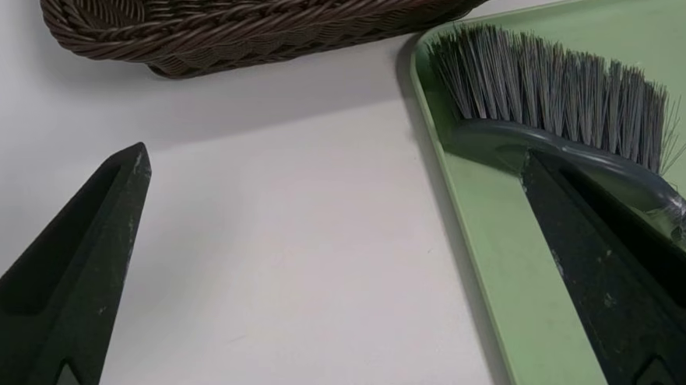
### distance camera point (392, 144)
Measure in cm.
34.1

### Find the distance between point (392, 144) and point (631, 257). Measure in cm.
25.4

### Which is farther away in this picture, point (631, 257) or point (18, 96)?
point (18, 96)

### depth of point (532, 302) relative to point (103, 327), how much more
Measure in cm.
22.7

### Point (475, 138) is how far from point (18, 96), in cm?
31.1

